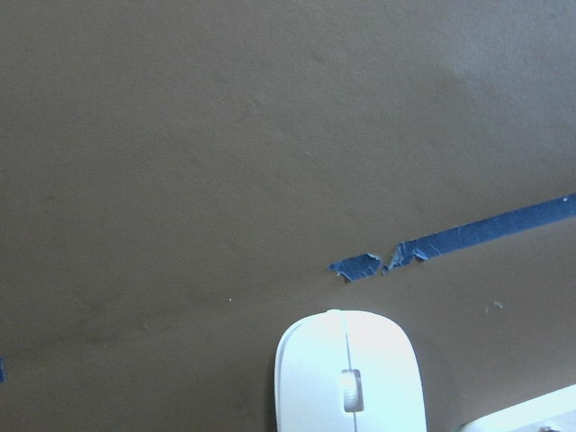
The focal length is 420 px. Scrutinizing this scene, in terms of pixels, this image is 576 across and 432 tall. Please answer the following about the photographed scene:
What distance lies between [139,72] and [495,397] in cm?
21.0

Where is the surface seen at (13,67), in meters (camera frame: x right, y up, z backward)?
(-0.113, 0.062, -0.171)

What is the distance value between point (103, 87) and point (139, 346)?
10.9 centimetres

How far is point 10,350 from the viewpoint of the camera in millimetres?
174

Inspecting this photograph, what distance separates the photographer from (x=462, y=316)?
185 mm

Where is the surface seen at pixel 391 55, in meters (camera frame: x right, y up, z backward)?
(0.044, 0.070, -0.180)

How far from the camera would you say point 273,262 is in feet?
0.589

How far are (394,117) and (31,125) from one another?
15.2 cm

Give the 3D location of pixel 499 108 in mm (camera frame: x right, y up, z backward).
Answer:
(93, 48, -183)

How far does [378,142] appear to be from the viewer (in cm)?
18.1

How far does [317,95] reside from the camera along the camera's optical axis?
17.8cm

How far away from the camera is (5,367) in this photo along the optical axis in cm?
17.4

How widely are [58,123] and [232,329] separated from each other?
0.369ft

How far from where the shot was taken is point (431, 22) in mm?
180

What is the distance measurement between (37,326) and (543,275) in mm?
220

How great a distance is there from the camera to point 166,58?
0.572 ft

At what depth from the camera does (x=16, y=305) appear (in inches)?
6.84

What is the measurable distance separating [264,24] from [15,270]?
0.146 m
